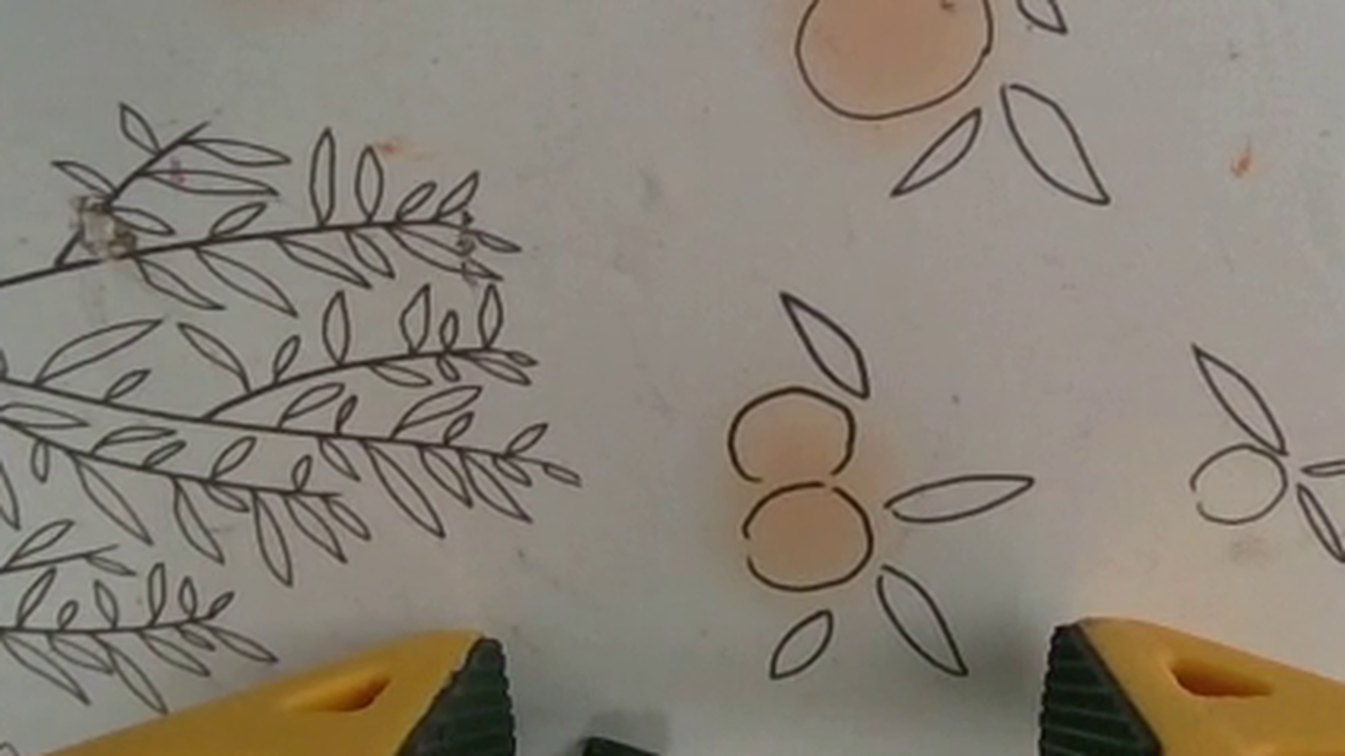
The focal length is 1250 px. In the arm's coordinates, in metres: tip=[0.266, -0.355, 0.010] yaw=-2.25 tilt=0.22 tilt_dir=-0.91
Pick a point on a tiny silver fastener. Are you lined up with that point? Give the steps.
Tiny silver fastener: pixel (96, 223)
Going straight down, the gripper lands at: (776, 679)
Offset right in the image ≈ -0.046 m
Offset up in the image ≈ 0.038 m
Image right, in the arm's axes = (cos(yaw), sin(yaw)) = (cos(-2.25), sin(-2.25)) = (-0.628, -0.778)
Image up, in the arm's axes = (-sin(yaw), cos(yaw)) = (0.778, -0.628)
Move = offset right * image right + offset up * image up = -0.046 * (-0.628, -0.778) + 0.038 * (0.778, -0.628) = (0.058, 0.012) m
Target = tip + move = (0.266, -0.355) + (0.058, 0.012) = (0.324, -0.343) m
Length of the move = sqrt(0.058^2 + 0.012^2) = 0.059 m
Lined up (within 0.02 m)? 0.059 >= 0.02, so no
